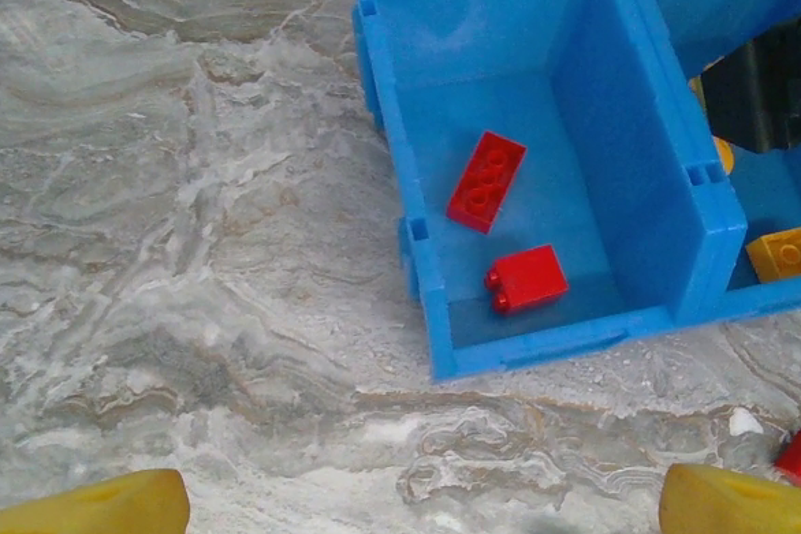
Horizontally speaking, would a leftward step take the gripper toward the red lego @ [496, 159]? Nope
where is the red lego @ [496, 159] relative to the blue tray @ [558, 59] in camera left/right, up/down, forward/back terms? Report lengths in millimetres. 47 mm to the left / 76 mm down / 12 mm back
